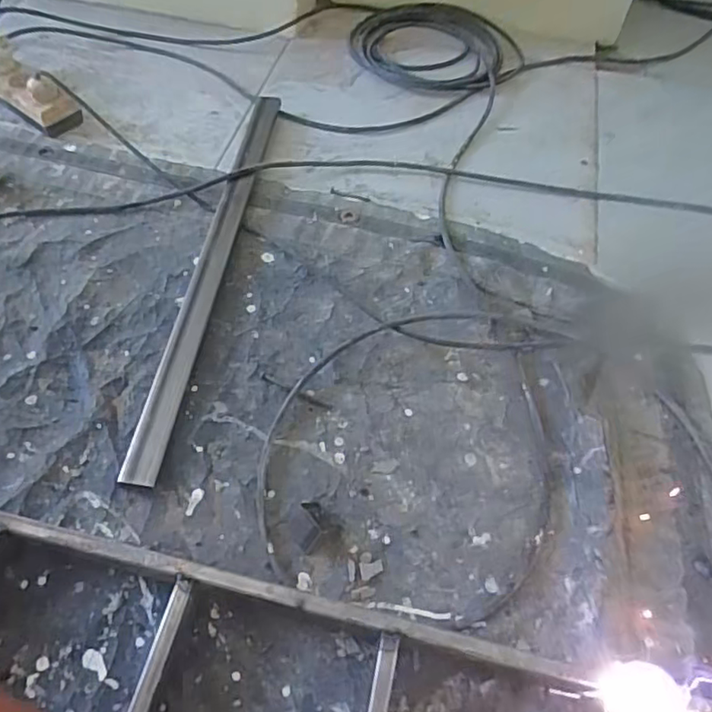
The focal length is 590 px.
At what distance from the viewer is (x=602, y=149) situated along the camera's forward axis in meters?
0.84

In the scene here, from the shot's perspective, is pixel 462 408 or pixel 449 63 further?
pixel 449 63

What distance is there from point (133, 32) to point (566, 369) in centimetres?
86.1

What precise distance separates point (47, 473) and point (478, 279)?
19.34 inches

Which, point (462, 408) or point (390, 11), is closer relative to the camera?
point (462, 408)

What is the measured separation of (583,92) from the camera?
898mm

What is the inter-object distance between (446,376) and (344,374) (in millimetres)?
105

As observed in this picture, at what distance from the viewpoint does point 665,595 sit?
497 millimetres

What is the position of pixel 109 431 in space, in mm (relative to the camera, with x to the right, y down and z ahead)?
(-235, 72, 556)

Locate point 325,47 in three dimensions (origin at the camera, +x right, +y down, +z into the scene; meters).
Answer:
(-0.051, -0.518, 0.976)

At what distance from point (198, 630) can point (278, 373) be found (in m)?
0.24

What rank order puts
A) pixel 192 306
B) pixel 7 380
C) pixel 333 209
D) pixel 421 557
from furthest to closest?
pixel 333 209 > pixel 192 306 > pixel 7 380 > pixel 421 557

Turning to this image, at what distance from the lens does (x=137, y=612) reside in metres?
0.47

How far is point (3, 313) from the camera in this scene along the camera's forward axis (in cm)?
63.0

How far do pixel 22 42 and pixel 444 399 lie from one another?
90.9cm

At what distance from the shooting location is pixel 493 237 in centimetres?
73.1

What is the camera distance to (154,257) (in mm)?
687

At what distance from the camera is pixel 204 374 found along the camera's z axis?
59.7 centimetres

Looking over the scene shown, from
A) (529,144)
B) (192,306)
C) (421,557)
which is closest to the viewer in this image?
(421,557)

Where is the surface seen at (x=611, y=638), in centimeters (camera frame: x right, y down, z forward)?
(19.9, 22.0, 47.2)

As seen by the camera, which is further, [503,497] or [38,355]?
[38,355]

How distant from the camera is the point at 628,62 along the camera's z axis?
985 mm

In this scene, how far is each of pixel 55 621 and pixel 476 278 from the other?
0.53 metres
